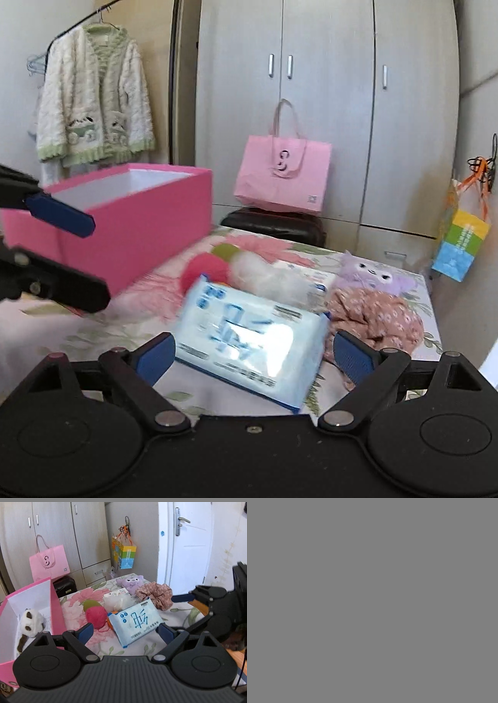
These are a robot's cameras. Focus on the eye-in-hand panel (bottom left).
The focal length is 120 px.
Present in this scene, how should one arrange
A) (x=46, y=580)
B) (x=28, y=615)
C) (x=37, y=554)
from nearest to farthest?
(x=28, y=615) → (x=46, y=580) → (x=37, y=554)

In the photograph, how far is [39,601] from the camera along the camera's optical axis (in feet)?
1.063

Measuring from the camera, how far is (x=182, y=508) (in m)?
0.576

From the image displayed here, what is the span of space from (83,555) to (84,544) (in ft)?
0.363

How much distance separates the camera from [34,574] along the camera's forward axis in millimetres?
670

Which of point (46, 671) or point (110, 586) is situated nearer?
point (46, 671)

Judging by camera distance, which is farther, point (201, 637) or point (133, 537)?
point (133, 537)

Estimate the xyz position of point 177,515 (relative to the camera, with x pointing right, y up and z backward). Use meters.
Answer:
(0.371, 0.576, -0.584)

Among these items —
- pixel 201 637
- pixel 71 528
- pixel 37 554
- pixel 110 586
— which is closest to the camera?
pixel 201 637

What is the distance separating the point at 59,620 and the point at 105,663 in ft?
0.713

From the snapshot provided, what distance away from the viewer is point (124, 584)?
404mm

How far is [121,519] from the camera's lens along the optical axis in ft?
2.754

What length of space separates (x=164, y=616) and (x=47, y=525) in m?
1.044

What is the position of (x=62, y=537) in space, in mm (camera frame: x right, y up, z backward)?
(-538, 520, -793)

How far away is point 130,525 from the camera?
77.8 centimetres

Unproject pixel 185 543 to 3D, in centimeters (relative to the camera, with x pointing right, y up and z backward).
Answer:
(48.7, 44.1, -76.1)

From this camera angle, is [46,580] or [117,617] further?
[46,580]

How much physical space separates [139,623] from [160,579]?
632mm

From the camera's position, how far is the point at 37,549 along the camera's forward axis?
2.250ft

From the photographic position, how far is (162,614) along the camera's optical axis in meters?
0.312

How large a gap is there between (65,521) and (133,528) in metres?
0.596

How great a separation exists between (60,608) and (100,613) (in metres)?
0.139

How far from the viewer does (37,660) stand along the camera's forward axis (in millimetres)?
46
